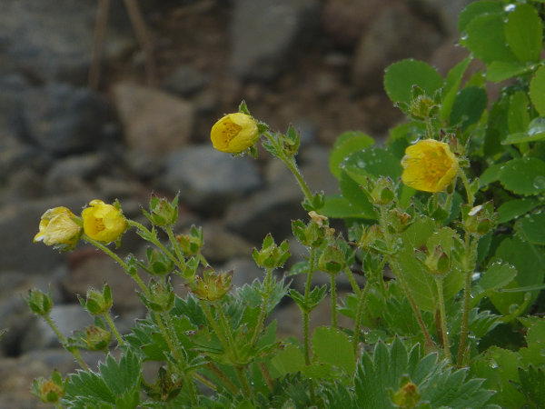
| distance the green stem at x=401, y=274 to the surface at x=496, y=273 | 39 millimeters |
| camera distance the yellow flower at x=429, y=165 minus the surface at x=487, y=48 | -113 millimeters |
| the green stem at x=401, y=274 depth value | 375 millimeters |
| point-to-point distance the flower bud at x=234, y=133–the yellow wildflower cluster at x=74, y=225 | 68 millimeters |
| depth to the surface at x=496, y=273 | 390 millimeters |
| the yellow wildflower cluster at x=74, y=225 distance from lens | 401 millimeters |
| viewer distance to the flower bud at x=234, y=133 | 400 millimeters |
